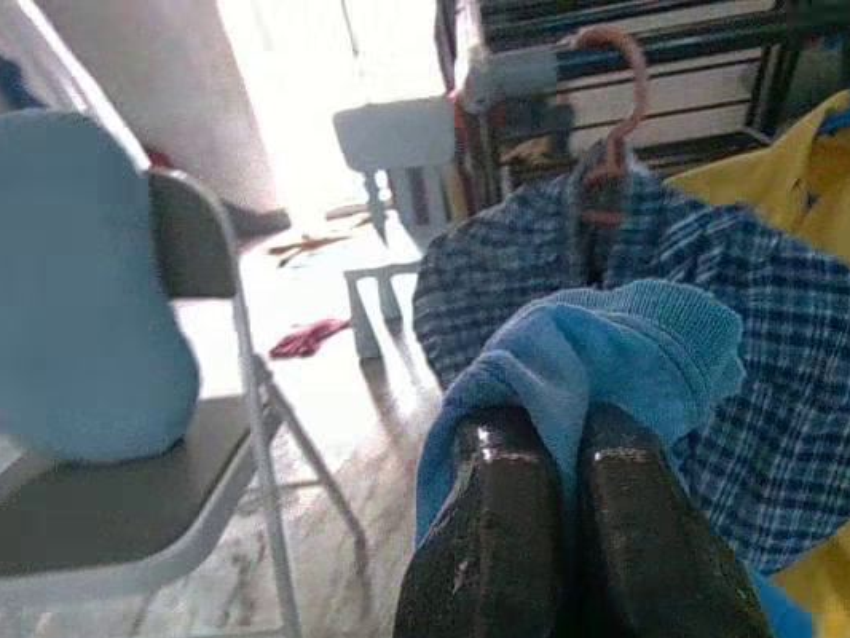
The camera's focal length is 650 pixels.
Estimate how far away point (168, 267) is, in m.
0.851
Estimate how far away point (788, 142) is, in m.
0.437
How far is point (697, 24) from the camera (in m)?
0.367
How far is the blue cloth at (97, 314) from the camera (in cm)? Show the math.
True size: about 42.3 cm
Endpoints: (97, 126), (97, 460)
Size in pixels = 460 - 126 = 334 px
Depth = focal length * true size / size in pixels = 650 * 42.3 / 334 = 82.3 cm
